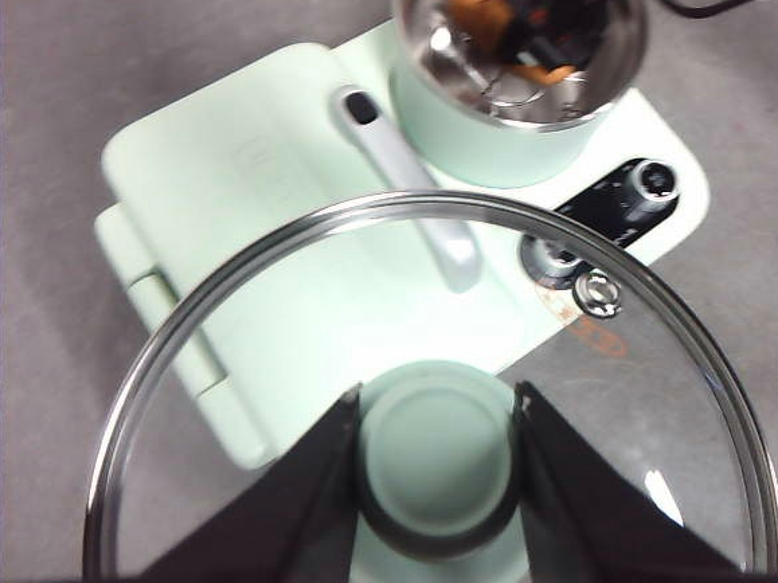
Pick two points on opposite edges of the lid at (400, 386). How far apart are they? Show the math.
True size ~ 15.0 cm
Opposite edges: (122, 386), (739, 386)
Size in pixels = 739 - 122 = 617 px
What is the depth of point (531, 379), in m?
0.439
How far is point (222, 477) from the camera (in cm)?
40.6
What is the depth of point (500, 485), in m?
0.104
